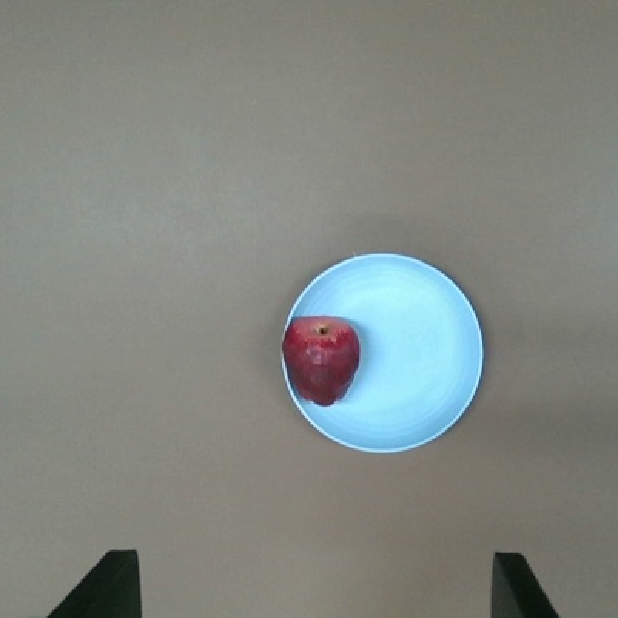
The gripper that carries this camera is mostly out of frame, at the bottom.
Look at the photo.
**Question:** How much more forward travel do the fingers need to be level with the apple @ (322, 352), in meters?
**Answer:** Moving straight along its axis, the tool tip reaches the level of the apple @ (322, 352) after 0.392 m.

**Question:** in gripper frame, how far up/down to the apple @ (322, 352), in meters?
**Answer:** The up/down move of the end effector in its own frame that lines it up with the apple @ (322, 352) is 0.038 m up.

